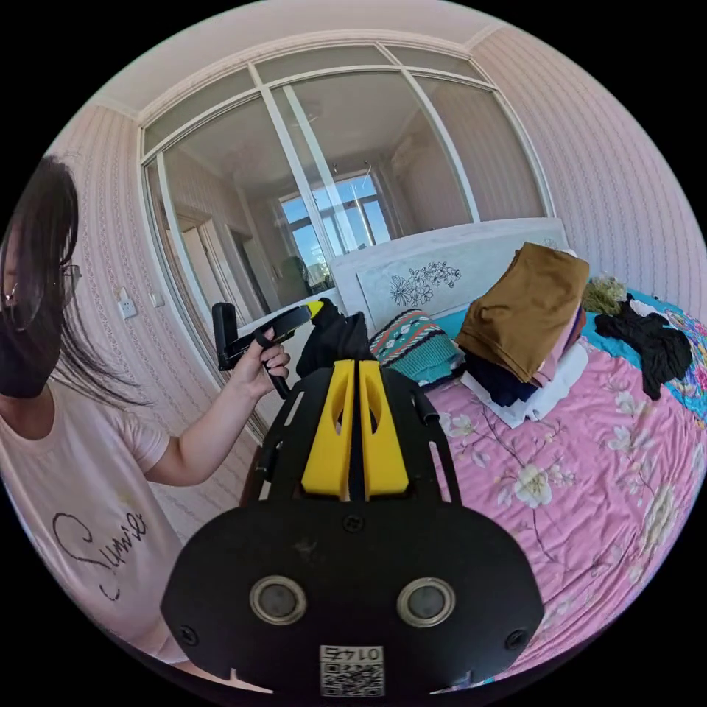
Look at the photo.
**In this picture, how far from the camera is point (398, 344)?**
roughly 60.0 centimetres

